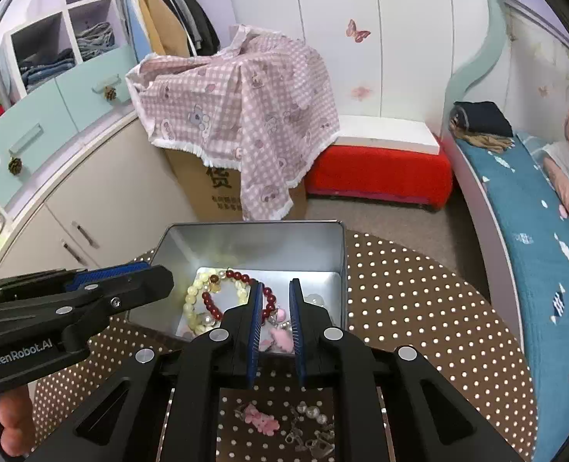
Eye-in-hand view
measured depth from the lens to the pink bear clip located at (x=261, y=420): 12 cm
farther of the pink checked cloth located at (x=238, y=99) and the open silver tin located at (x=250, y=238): the pink checked cloth
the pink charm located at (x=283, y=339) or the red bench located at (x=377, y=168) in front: the pink charm
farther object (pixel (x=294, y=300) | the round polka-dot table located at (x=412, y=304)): the round polka-dot table located at (x=412, y=304)
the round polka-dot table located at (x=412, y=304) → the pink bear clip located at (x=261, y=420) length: 15 cm
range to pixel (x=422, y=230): 109 cm
